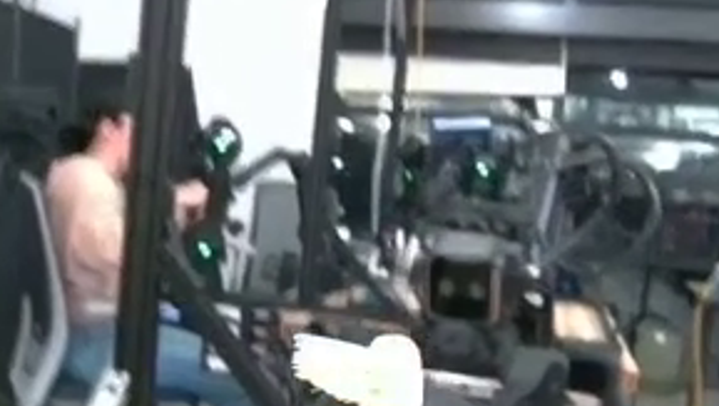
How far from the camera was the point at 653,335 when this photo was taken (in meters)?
4.354

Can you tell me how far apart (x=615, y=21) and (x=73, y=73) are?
2844mm

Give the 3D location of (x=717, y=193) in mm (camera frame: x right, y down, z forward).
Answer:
(1903, -43, 4407)

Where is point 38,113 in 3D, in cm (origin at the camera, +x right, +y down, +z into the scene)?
(-36.9, -10.2, 93.2)

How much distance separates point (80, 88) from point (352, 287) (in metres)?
2.200

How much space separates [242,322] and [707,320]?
3106 mm

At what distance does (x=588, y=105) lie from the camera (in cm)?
462.8

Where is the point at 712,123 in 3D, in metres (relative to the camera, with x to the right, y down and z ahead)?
(1.877, -0.412, 4.447)

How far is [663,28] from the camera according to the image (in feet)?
14.777

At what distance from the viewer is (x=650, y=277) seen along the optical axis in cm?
436.6

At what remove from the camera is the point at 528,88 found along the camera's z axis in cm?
472.4

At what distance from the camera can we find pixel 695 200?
14.530 ft

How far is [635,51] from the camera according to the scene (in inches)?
179.14

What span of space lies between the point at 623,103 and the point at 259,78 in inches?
78.38

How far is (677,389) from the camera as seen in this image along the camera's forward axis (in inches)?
169.42

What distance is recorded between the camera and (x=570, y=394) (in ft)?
1.476

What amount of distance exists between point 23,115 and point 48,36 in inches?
112.96
